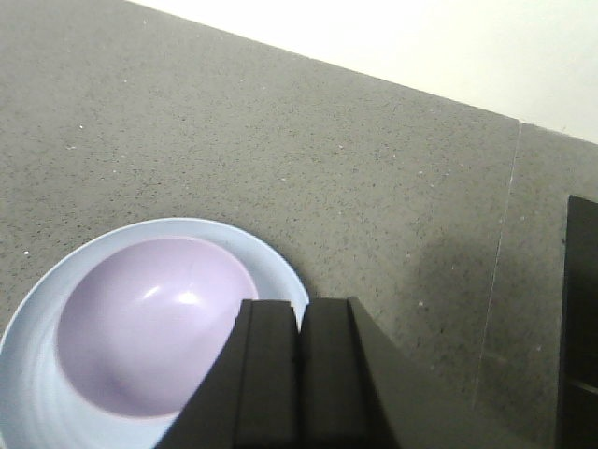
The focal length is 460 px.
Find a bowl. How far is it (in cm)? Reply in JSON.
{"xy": [146, 323], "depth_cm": 35.5}
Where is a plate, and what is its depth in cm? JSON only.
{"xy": [44, 415], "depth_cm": 31.6}
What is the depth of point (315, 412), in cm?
7.8
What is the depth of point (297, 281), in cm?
37.0
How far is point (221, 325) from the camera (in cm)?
35.9
